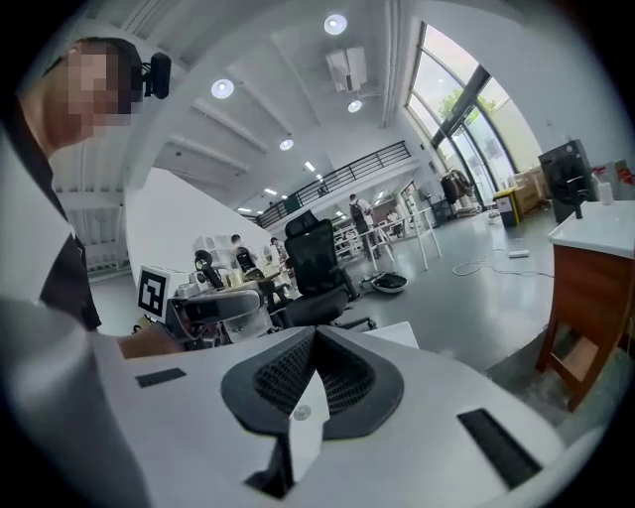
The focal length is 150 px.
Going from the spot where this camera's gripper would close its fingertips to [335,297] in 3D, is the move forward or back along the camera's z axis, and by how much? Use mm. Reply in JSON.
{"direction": "forward", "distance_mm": 793}

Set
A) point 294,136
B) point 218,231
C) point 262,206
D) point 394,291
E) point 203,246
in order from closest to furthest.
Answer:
point 394,291, point 203,246, point 218,231, point 294,136, point 262,206

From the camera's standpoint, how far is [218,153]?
4.875 meters

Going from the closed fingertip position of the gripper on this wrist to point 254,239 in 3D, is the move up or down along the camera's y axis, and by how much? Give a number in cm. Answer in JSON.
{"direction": "up", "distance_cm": 40.9}

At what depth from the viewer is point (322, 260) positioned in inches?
48.98

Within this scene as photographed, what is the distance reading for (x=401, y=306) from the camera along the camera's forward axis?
1274 millimetres

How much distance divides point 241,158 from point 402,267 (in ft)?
24.669

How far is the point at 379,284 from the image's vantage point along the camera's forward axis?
168.9 centimetres

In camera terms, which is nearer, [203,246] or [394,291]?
[394,291]

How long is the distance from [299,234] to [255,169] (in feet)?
22.874

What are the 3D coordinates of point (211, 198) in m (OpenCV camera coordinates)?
(-2.613, -1.334, 3.189)

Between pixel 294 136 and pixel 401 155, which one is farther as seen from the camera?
pixel 294 136

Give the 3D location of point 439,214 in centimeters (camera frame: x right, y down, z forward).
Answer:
(427.7, -129.8, 426.2)

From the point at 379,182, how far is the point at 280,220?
14.995 feet

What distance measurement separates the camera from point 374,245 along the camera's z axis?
8.933 feet

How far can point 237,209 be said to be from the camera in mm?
7493

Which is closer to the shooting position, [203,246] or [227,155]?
[203,246]

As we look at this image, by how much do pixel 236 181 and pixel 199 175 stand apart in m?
1.897

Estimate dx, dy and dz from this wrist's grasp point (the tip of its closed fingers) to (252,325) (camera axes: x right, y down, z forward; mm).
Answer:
(-75, 42, 65)

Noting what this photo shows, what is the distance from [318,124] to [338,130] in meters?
0.947

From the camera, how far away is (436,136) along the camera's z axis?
318.5 cm

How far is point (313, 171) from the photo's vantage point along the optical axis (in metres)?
6.228

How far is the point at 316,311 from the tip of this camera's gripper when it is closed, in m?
0.782

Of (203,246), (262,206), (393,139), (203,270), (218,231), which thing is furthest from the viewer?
(262,206)

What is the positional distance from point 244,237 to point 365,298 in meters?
3.342

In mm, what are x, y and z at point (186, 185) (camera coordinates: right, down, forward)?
(-2922, -1508, 2556)

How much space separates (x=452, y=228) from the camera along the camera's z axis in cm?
290.6
